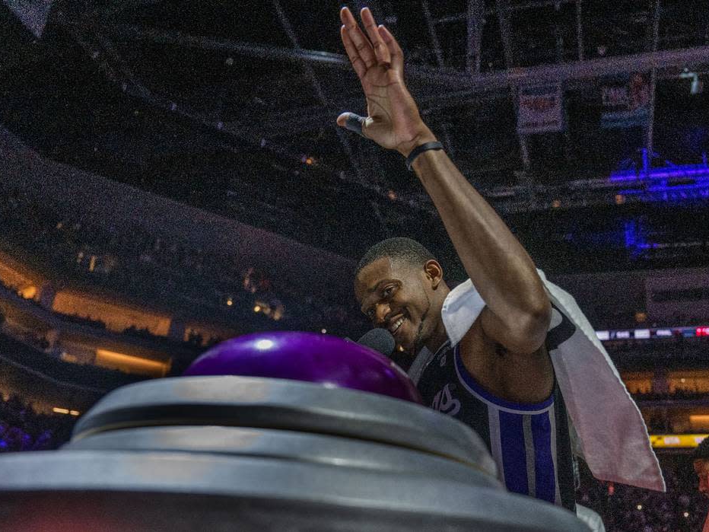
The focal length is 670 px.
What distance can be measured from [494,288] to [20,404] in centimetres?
1873

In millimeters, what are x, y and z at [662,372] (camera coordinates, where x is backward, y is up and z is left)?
(-25008, -4036, -11662)

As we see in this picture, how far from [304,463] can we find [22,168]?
21.8 m

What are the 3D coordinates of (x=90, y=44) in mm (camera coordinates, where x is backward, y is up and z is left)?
(-11706, 3796, 4526)

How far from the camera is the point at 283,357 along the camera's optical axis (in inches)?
26.4

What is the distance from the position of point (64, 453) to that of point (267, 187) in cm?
1636

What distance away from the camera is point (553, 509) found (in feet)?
1.73

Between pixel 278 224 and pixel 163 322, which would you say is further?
pixel 163 322

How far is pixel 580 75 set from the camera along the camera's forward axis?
10.2m

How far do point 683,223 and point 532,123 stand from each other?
6.70 metres

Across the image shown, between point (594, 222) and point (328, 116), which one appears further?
point (594, 222)

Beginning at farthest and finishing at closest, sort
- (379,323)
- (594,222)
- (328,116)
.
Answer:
(594,222), (328,116), (379,323)

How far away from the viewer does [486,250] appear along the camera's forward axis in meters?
1.04

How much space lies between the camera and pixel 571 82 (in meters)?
10.3

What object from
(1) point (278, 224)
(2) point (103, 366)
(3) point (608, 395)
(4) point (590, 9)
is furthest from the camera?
(2) point (103, 366)

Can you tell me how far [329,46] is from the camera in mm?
10062

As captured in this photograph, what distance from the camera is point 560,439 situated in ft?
5.02

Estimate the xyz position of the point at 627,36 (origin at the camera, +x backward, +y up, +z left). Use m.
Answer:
(-9.59, 3.33, -3.96)

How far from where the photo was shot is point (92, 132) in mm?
15714

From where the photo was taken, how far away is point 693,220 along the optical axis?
582 inches

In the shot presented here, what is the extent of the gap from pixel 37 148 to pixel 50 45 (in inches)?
290

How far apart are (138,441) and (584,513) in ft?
3.92

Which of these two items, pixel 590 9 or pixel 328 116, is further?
pixel 328 116
